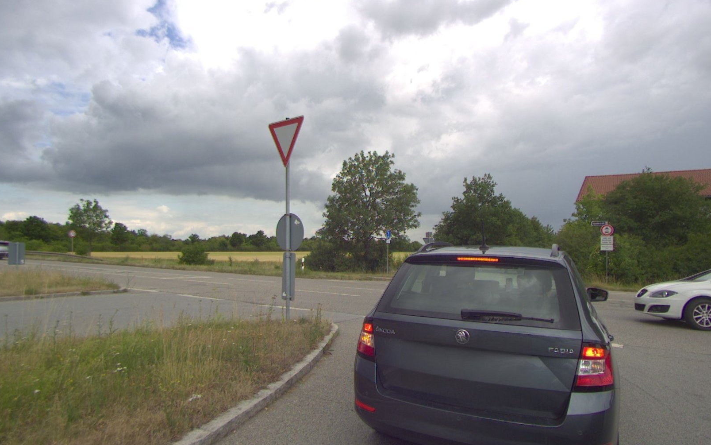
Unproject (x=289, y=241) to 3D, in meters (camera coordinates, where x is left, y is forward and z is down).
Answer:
(1.06, 6.93, 0.29)

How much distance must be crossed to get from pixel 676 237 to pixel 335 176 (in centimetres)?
2220

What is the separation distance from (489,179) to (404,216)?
57.7ft

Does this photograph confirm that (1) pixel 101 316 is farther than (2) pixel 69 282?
No

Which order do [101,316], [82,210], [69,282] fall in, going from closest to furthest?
1. [101,316]
2. [69,282]
3. [82,210]

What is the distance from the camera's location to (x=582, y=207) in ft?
116

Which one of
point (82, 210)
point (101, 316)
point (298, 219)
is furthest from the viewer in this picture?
point (82, 210)

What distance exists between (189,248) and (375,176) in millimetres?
19453

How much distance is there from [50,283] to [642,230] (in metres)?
32.5

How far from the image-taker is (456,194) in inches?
1806

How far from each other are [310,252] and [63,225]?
33.0 meters

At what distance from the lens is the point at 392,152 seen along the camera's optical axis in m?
32.4

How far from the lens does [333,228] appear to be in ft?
112

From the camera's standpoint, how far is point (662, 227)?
29172 millimetres

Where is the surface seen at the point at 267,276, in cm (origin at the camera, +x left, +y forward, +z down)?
(428, 2109, 251)

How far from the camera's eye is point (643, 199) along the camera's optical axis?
28.8 m

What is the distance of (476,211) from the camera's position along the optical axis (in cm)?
4219

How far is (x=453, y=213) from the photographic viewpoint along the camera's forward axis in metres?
44.5

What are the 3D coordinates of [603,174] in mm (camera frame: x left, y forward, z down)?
(-26854, 48495, -4947)

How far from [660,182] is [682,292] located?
2288 centimetres

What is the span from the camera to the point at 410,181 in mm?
32392

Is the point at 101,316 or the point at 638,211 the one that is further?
the point at 638,211

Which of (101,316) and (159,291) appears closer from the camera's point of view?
(101,316)
